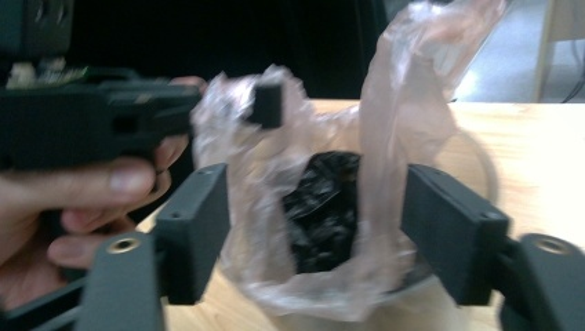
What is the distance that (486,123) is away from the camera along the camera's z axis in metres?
0.43

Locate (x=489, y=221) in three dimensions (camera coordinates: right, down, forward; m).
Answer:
(0.045, 0.013, 0.067)

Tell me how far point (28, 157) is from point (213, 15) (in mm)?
1280

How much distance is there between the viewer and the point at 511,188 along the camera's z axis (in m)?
0.33

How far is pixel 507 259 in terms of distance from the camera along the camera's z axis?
67 mm

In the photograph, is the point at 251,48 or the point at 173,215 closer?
the point at 173,215

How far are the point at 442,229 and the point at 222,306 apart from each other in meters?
0.30

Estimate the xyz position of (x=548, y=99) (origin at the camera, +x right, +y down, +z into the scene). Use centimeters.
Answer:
(121.9, -31.0, 141.4)

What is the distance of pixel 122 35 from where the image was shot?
0.97 meters

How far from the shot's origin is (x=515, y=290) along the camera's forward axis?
2.47 inches

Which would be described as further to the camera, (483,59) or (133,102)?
(483,59)

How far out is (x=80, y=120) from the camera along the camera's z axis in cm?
10.8

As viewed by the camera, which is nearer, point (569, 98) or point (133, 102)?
point (133, 102)

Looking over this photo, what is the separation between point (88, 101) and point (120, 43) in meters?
1.06

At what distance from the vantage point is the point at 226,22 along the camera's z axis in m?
1.27

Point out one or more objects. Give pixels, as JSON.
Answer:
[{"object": "crumpled black mass", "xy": [324, 207]}]

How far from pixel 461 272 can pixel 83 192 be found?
0.450ft

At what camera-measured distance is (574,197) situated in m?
0.29
